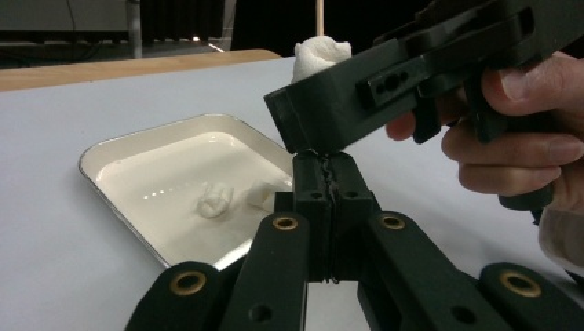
Operator: Checking: how far is the spot at pixel column 565, row 124 from my camera right now?
Robot: 13.5 centimeters
Operator: Checking: how far is the shallow white metal tray @ column 130, row 142 from my camera right now?
Robot: 24.7 centimeters
Operator: Checking: how far is the spot at pixel column 517, row 181 from my camera right now?
Robot: 13.7 centimeters
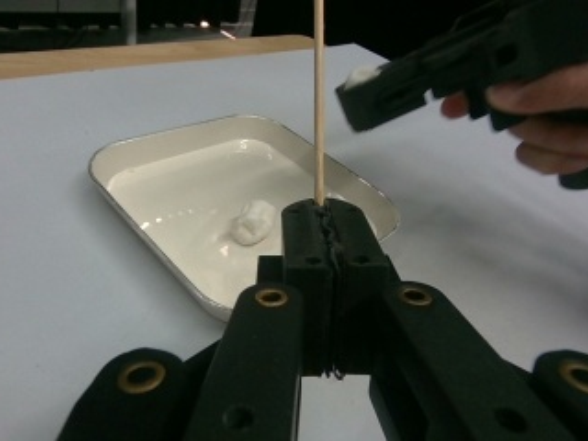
Operator: Checking: how far is the tray @ column 171, row 263 from my camera right now?
Robot: 18.4 centimeters
Operator: Checking: how far is the spot at pixel column 539, row 280 from my camera right now?
Robot: 27.4 centimeters
Operator: Checking: how far is the spot at pixel column 168, row 322 from my camera right now?
Robot: 18.1 centimeters
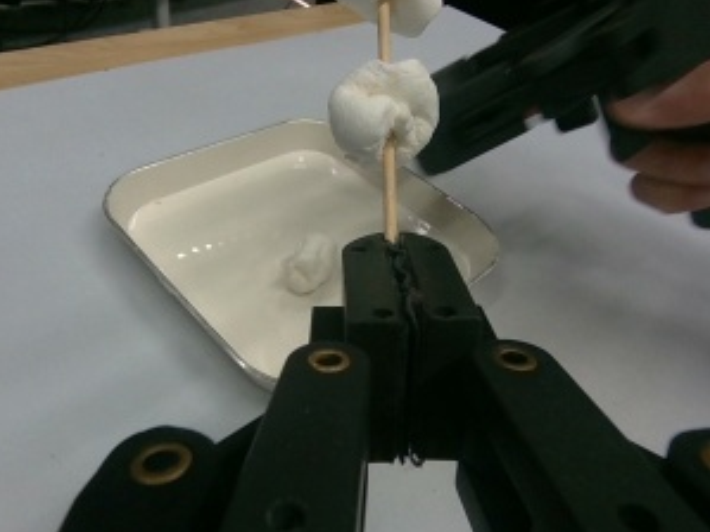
Operator: Checking: how far is the tray @ column 136, row 214 from my camera right now?
Robot: 25.3 centimeters
Operator: Checking: how far is the spot at pixel column 62, row 205 from my camera right now?
Robot: 25.2 centimeters
Operator: Checking: how far is the spot at pixel column 480, row 492 from my camera right now?
Robot: 7.2 centimeters
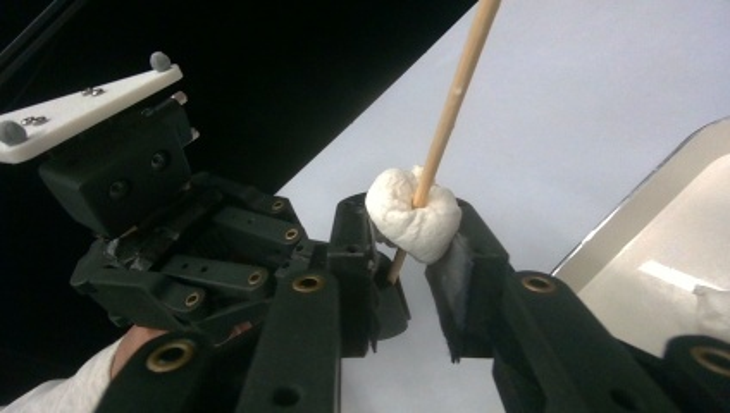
Operator: Checking: how far is the soft white marshmallow @ column 410, row 210 from my camera right now?
Robot: 8.6 centimeters
Operator: Checking: how far is the spot at pixel column 682, row 50 from my camera right now?
Robot: 24.1 centimeters
Operator: Checking: how far is the spot at pixel column 661, row 190 from my camera right now?
Robot: 18.5 centimeters
